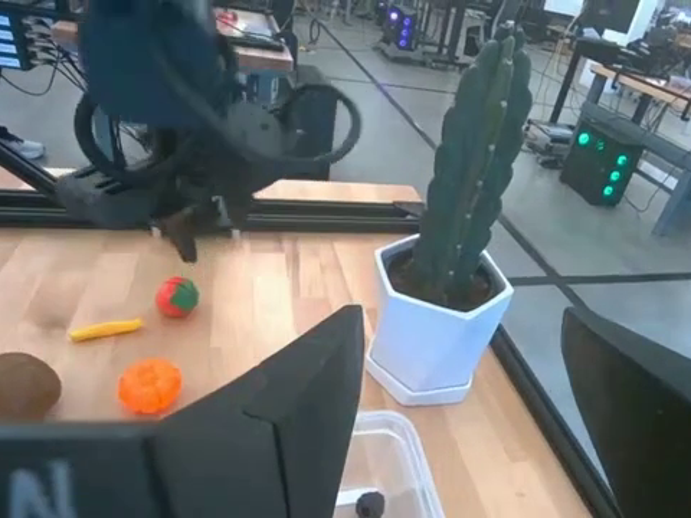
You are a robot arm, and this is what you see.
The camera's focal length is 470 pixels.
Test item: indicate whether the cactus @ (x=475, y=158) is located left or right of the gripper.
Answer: Relative to my fingers, the cactus @ (x=475, y=158) is on my right.
